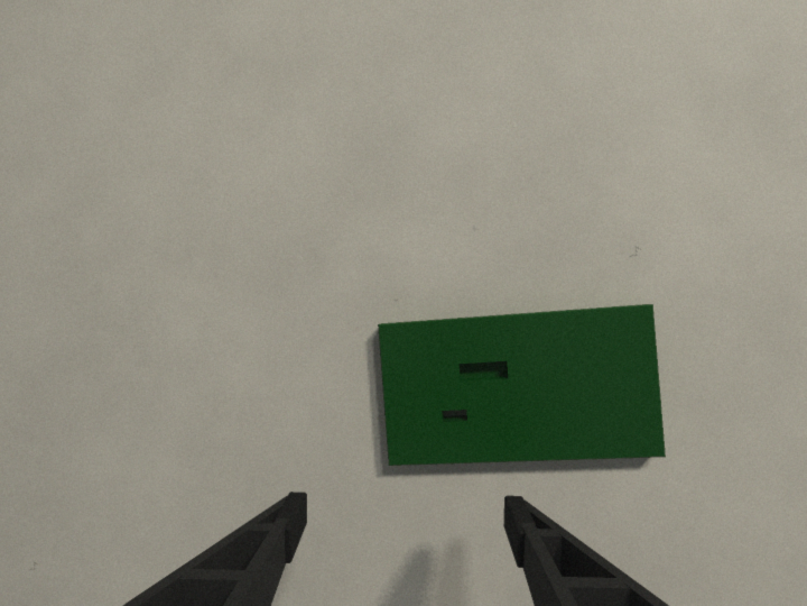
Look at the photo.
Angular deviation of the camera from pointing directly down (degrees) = 7°
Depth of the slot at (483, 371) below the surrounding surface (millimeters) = 6 millimetres
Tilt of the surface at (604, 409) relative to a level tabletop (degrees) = 0°
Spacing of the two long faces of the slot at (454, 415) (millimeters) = 4 millimetres
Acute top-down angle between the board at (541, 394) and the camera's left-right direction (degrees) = 4°
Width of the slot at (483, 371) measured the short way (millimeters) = 7 millimetres
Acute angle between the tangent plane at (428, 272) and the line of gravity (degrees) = 90°
